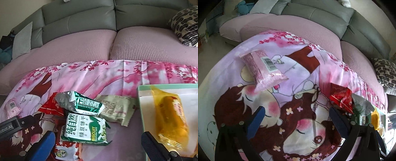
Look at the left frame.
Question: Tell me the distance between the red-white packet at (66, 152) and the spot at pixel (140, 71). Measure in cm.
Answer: 25.1 centimeters

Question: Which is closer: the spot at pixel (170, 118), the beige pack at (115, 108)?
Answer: the spot at pixel (170, 118)

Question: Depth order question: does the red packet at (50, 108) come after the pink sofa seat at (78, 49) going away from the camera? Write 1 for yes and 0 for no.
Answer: 0

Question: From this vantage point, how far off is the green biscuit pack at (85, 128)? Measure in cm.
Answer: 13.6 centimeters

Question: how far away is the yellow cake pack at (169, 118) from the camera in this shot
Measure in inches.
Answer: 4.3 inches

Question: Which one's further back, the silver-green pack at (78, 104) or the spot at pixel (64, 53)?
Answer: the spot at pixel (64, 53)

